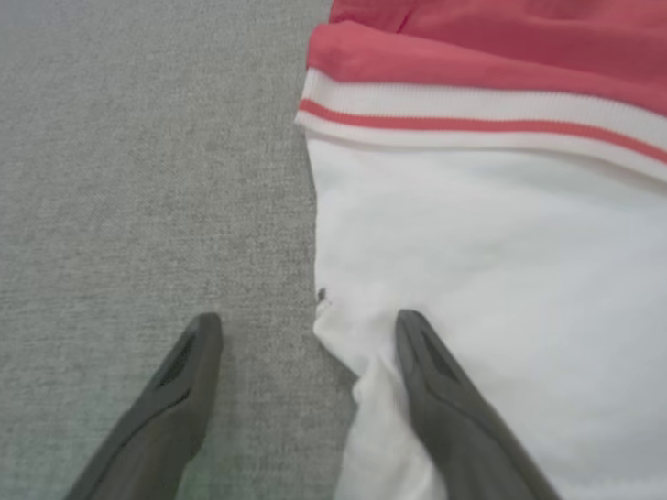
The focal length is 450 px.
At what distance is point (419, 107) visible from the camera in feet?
0.410

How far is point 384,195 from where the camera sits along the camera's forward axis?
11.2 cm

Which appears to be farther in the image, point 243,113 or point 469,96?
point 243,113

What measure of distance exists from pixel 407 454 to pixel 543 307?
0.133 feet

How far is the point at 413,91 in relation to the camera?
0.128 metres

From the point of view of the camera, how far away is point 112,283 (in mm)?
110

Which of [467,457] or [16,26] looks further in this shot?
[16,26]

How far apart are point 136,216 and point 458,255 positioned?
8.6 centimetres

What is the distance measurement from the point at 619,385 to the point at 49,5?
0.292m

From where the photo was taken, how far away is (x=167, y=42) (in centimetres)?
17.9

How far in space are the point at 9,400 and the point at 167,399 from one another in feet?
0.165

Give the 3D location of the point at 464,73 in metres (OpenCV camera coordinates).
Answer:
(0.035, -0.047, 0.126)

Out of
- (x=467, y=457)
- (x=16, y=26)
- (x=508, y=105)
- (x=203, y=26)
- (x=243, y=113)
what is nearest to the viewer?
(x=467, y=457)

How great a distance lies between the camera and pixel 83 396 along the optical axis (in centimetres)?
9.3

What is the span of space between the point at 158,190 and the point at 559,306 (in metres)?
0.106

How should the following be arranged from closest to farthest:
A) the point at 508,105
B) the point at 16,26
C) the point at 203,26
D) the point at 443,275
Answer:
the point at 443,275
the point at 508,105
the point at 203,26
the point at 16,26

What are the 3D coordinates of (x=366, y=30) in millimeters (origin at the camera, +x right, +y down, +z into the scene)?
(9, -65, 139)

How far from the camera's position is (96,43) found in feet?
0.619

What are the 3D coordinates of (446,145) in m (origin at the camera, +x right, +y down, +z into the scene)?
(0.029, -0.027, 0.119)

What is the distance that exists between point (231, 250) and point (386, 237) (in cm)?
3.9

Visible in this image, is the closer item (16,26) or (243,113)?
(243,113)

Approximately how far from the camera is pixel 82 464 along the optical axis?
8.5 centimetres

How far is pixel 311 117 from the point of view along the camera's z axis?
0.427ft
